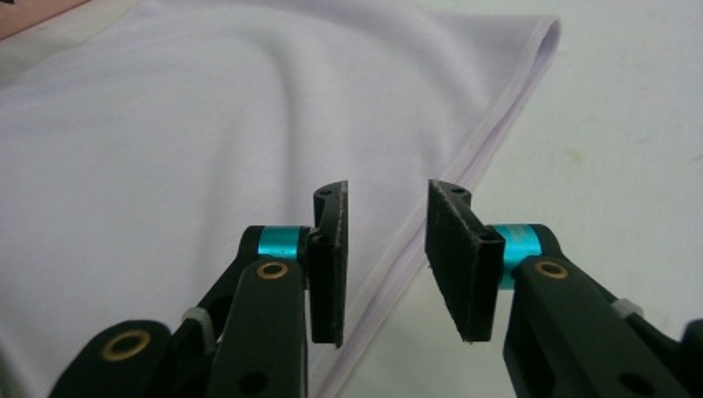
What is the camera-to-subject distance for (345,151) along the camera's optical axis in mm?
201

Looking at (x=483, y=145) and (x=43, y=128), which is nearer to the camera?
(x=483, y=145)

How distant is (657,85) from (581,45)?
0.06 meters

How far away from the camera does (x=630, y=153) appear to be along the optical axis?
17.6cm

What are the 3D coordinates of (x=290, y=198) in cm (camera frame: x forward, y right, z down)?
(18.4, -3.1, 0.0)

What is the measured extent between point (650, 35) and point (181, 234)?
313 millimetres

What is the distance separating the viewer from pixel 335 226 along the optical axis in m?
0.08

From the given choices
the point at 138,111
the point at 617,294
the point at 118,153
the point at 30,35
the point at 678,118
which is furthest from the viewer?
the point at 30,35

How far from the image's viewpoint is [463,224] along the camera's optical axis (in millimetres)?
78

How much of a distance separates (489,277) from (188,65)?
0.961ft

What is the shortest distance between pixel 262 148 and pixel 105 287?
0.10 metres

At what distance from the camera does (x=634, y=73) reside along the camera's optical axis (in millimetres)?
214

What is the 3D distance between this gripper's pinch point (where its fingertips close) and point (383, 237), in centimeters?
5.2

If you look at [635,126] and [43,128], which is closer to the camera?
[635,126]

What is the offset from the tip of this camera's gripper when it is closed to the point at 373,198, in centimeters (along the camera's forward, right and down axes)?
(6.6, 0.2, -0.7)

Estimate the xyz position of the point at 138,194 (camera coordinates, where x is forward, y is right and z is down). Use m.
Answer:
(0.199, -0.118, -0.002)

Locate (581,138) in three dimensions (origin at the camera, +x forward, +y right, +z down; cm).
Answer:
(18.6, 12.0, -3.1)

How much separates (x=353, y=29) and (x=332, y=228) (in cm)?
25.4

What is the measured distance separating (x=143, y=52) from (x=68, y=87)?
0.211ft

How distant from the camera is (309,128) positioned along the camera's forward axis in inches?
8.58

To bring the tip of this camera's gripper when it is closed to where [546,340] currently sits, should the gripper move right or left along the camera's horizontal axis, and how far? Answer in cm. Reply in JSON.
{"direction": "right", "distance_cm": 2.2}

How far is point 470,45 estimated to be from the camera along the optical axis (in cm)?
25.4

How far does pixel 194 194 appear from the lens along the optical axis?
19.4 centimetres

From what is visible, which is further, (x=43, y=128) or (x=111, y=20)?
(x=111, y=20)

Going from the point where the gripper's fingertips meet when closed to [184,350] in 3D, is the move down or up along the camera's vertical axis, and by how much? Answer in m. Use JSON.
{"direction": "down", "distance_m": 0.019}

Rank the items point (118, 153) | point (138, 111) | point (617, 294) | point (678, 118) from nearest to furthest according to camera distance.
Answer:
point (617, 294) → point (678, 118) → point (118, 153) → point (138, 111)

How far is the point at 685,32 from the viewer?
235mm
